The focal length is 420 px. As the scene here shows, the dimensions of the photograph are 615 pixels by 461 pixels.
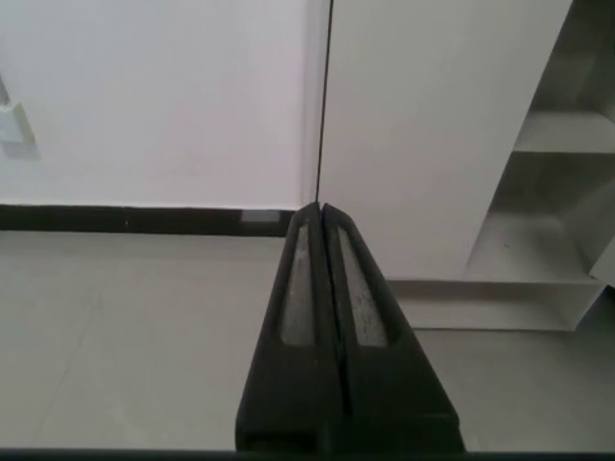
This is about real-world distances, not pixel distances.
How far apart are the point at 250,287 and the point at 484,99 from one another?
0.448m

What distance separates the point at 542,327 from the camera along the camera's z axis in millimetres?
697

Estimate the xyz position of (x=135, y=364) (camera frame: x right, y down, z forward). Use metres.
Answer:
(-0.251, 0.194, 0.587)

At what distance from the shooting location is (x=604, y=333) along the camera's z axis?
0.704 m

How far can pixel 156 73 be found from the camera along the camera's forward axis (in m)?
0.609

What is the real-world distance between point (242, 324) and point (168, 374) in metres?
0.131

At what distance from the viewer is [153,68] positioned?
604mm

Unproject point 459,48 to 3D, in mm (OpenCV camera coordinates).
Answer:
(139, -169, 393)

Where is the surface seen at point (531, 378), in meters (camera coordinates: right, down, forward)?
(0.333, 0.221, 0.635)

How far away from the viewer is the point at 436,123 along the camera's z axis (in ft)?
1.441

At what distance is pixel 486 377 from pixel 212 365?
406 millimetres

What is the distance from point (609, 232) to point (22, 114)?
0.876m

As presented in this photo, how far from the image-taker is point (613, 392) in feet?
2.071

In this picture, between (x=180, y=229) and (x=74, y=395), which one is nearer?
(x=74, y=395)

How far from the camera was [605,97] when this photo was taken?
0.594 m

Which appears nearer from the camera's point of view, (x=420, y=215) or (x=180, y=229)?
(x=420, y=215)

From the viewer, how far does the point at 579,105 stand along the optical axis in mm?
634

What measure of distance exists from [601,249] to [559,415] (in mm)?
241

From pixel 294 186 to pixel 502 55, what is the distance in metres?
0.404

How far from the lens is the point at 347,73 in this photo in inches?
15.82
